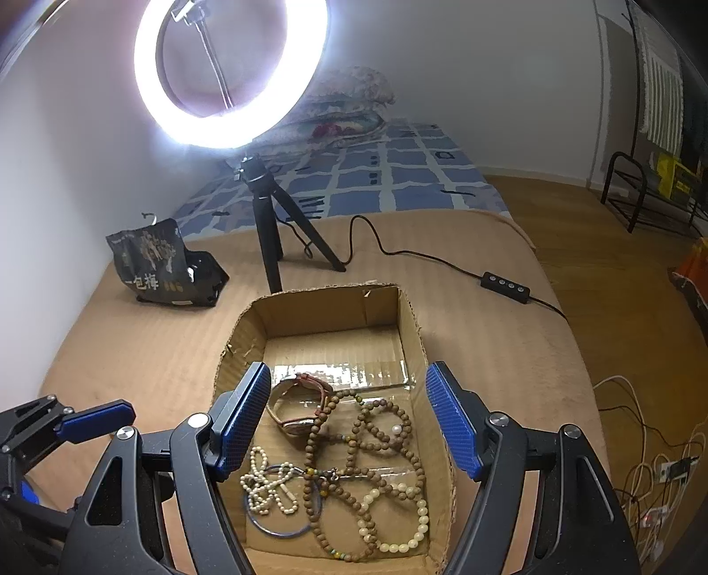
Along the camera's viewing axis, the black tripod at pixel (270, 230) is 0.31 m out.
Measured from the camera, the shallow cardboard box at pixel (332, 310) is 0.29 m away.
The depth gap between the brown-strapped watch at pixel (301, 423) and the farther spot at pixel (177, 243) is 0.11 m.
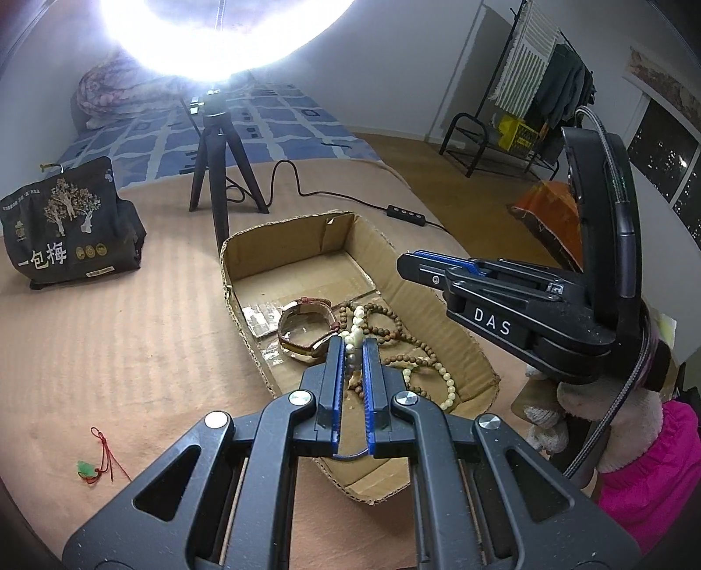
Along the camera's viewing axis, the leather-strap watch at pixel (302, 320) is 0.27 m out.
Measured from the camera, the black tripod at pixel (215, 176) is 0.26 m away.
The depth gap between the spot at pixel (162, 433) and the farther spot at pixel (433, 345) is 0.11 m.
